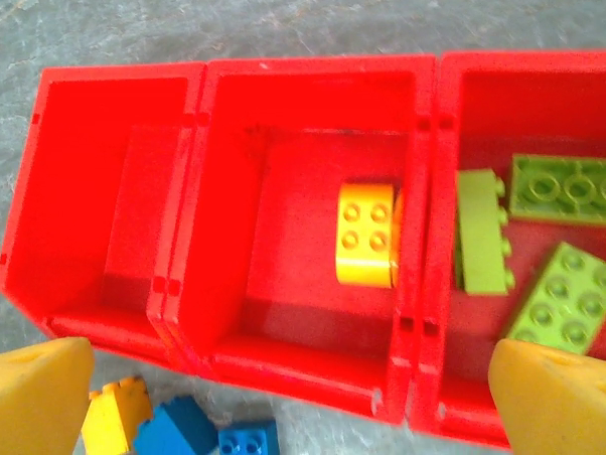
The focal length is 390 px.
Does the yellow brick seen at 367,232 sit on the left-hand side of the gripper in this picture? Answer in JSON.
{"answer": false}
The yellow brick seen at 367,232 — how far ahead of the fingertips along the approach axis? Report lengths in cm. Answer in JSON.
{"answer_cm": 13.3}
